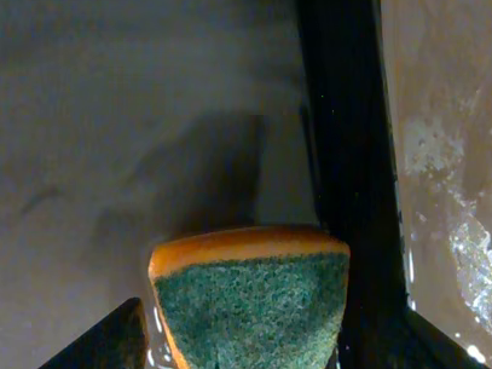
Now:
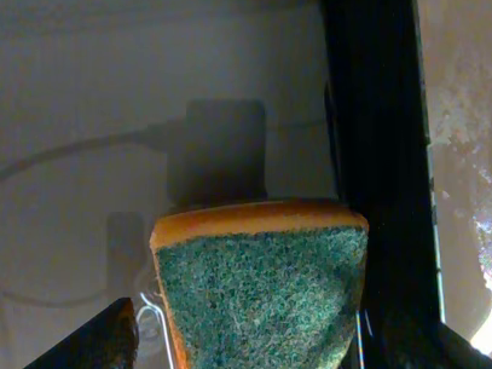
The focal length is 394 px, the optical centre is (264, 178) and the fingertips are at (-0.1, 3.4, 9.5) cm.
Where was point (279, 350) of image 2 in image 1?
[268, 368]
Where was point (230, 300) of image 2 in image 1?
[223, 321]
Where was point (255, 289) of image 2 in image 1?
[246, 312]
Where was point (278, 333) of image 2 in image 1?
[267, 351]
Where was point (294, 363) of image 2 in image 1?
out of view
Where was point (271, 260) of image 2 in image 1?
[260, 285]
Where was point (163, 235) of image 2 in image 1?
[161, 263]
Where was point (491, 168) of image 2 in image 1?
[465, 193]
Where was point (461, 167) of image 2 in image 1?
[436, 192]
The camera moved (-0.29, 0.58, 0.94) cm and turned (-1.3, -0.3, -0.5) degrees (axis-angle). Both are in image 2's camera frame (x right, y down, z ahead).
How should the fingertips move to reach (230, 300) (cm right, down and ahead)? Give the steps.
Match in image 1: (223, 321)
Lens distortion: small
Corrected for the turn = (223, 321) rotated by (1.3, 0.3, 0.5) degrees = (224, 311)
Disparity in y = 311 − 300 = 11 px
Pixels from centre = 311 − 178 = 133 px
Depth = (focal length × move down − pixels from centre × move ahead) ÷ disparity = (394 × 0.58 − 133 × 0.94) ÷ 11 = (228.52 − 125.02) ÷ 11 = 103.5 ÷ 11 = 9.4 cm
Right of the camera = (x − centre x) × depth ÷ focal length = (230 − 264) × 9.4 ÷ 394 = -0.8 cm
Down from the camera = (y − centre y) × depth ÷ focal length = (300 − 178) × 9.4 ÷ 394 = 2.9 cm
From the fingertips = (right, down, depth) − fingertips = (-0.8, 2.9, 9.4) − (-0.1, 3.4, 9.5) = (-0.7, -0.5, -0.1) cm
Between the fingers? yes
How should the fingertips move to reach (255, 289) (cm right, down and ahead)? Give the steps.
Match in image 1: (246, 312)
Lens distortion: small
Corrected for the turn = (246, 312) rotated by (1.3, 0.3, 0.5) degrees = (247, 302)
Disparity in y = 302 − 289 = 13 px
Pixels from centre = 302 − 178 = 124 px
Depth = (focal length × move down − pixels from centre × move ahead) ÷ disparity = (394 × 0.58 − 124 × 0.94) ÷ 13 = (228.52 − 116.56) ÷ 13 = 111.96 ÷ 13 = 8.6 cm
Right of the camera = (x − centre x) × depth ÷ focal length = (255 − 264) × 8.6 ÷ 394 = -0.2 cm
Down from the camera = (y − centre y) × depth ÷ focal length = (289 − 178) × 8.6 ÷ 394 = 2.4 cm
From the fingertips = (right, down, depth) − fingertips = (-0.2, 2.4, 8.6) − (-0.1, 3.4, 9.5) = (-0.1, -1.0, -0.9) cm
Between the fingers? maybe
